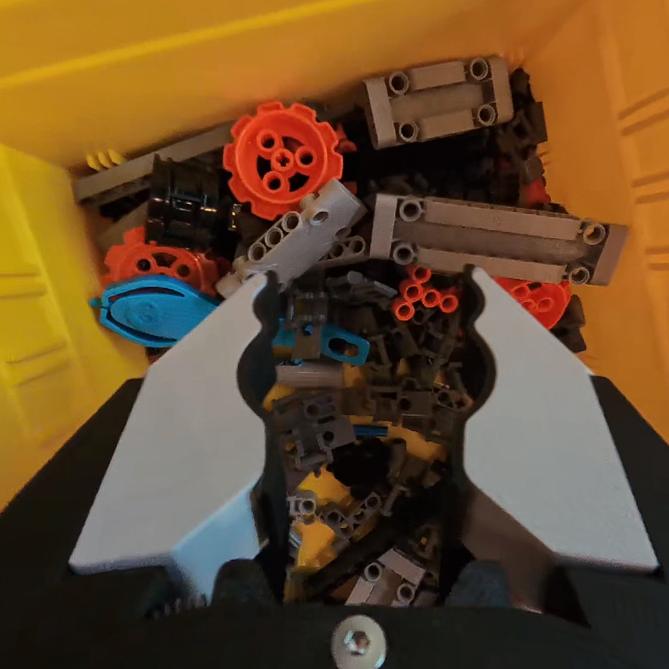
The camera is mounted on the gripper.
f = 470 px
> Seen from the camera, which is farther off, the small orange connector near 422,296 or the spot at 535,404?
the small orange connector near 422,296
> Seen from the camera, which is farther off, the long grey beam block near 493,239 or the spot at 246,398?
the long grey beam block near 493,239
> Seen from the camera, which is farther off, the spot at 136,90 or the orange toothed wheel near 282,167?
the orange toothed wheel near 282,167
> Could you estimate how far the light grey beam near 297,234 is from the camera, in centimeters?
15.3cm
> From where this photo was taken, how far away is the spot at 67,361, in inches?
6.1in
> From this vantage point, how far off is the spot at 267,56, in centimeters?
13.4cm
